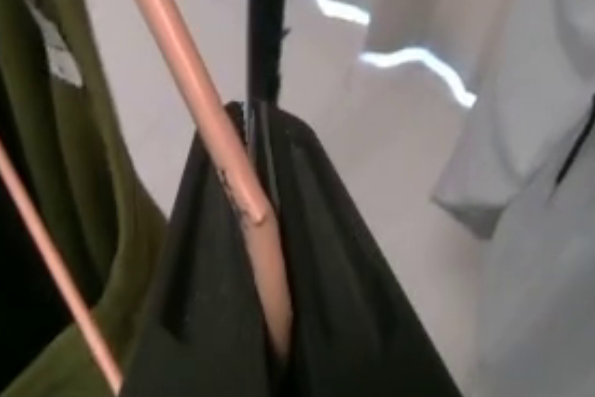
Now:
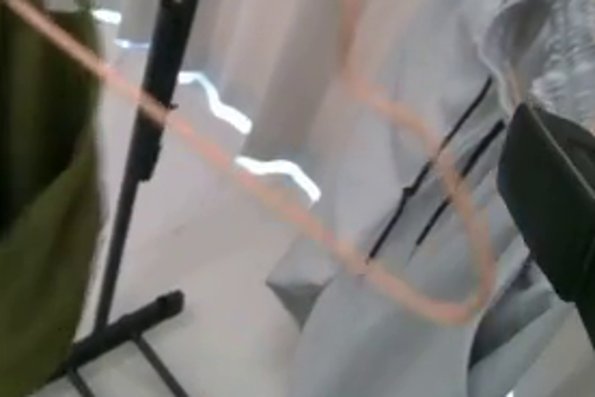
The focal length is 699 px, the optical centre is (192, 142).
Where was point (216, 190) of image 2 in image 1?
[347, 91]
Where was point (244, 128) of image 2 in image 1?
[362, 21]
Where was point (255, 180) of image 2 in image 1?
[385, 73]
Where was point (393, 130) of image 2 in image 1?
[562, 24]
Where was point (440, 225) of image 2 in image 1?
out of view
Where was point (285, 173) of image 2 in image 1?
[416, 61]
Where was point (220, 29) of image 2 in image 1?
out of view
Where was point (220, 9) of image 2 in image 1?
out of view
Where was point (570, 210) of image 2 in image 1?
on the gripper
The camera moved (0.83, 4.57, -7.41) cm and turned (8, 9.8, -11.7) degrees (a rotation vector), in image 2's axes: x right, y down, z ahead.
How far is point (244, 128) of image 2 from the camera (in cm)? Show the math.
Same point in image 1: (362, 21)
Lens distortion: small
Corrected for the turn = (362, 21) rotated by (-8, -9.8, 11.7) degrees = (249, 145)
Parallax in y = 145 − 128 = 17 px
Pixels from centre = 145 − 142 = 3 px
Depth = (focal length × move down − pixels from centre × move ahead) ÷ parallax = (699 × 4.57 − 3 × (-7.41)) ÷ 17 = (3194.43 − (-22.23)) ÷ 17 = 3216.66 ÷ 17 = 189.2 cm
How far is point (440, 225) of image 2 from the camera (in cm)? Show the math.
Same point in image 1: out of view, so can't triangulate
Depth by eye ≈ 53.3 cm
